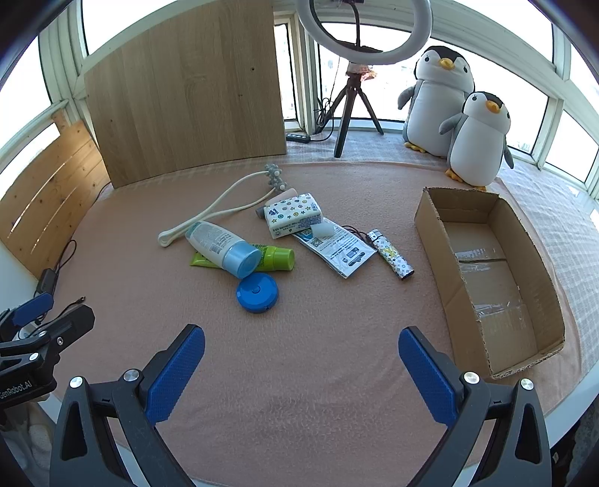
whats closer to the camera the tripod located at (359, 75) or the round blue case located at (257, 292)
round blue case
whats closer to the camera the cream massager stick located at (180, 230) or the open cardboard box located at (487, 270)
open cardboard box
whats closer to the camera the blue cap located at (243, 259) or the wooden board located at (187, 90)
blue cap
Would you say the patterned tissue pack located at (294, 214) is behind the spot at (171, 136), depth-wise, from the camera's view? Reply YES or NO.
NO
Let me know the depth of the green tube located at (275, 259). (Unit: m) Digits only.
0.280
